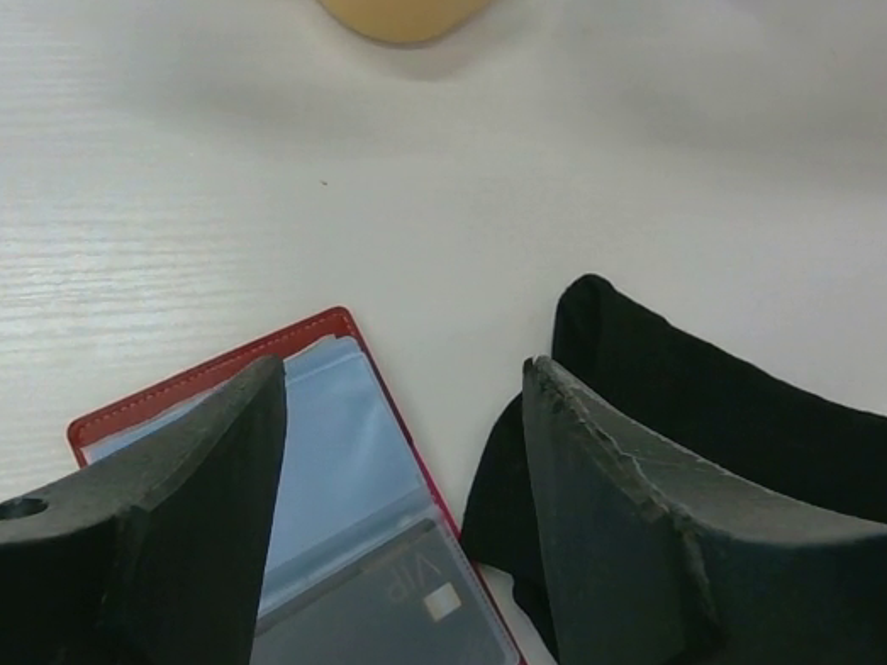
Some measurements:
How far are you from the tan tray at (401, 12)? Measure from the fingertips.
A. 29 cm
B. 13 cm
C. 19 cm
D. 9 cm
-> C
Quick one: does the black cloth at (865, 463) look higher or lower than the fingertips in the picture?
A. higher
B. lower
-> B
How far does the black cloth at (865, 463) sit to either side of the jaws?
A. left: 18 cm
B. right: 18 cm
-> B
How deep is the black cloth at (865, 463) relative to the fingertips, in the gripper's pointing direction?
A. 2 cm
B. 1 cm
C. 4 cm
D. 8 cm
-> C
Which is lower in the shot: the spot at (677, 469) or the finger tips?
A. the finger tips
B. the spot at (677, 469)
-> B
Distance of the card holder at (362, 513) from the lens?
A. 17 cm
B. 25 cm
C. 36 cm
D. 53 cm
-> B
